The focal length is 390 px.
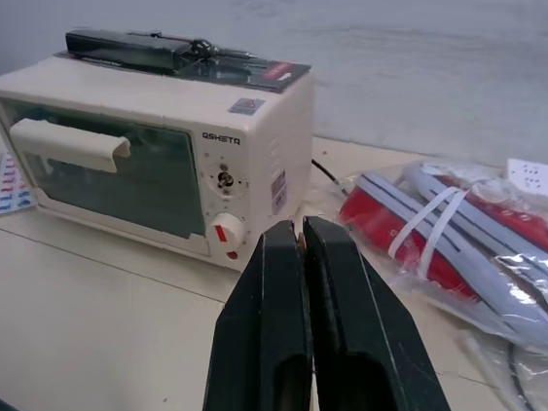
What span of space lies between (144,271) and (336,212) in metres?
0.27

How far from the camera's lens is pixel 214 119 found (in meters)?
0.34

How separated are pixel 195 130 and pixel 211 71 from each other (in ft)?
0.40

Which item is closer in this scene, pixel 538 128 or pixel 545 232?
pixel 545 232

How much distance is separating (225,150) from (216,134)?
0.02 meters

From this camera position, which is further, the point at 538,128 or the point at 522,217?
the point at 538,128

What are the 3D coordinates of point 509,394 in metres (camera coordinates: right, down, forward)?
(0.211, 0.170, 0.340)

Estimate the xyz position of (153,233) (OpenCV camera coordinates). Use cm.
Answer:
(-14.4, 3.3, 46.4)

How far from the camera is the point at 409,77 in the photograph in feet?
1.98

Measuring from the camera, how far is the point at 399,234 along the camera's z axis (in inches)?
17.25

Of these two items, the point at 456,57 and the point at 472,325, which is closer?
the point at 472,325

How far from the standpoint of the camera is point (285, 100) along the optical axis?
38.0 cm

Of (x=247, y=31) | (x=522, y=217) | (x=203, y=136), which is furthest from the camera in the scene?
(x=247, y=31)

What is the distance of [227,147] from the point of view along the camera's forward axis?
1.126 ft

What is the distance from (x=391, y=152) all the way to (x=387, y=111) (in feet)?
0.24

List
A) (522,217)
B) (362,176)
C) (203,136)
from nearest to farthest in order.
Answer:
1. (203,136)
2. (522,217)
3. (362,176)

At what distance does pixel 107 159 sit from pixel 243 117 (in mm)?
130

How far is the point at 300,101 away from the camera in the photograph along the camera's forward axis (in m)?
0.42

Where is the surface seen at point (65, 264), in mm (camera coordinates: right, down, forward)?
(-258, 73, 481)

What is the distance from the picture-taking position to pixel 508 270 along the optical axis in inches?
13.94

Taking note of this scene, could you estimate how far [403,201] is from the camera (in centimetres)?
45.8

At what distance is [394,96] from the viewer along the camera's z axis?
62.9 cm

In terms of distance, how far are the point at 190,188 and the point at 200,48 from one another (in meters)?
0.18
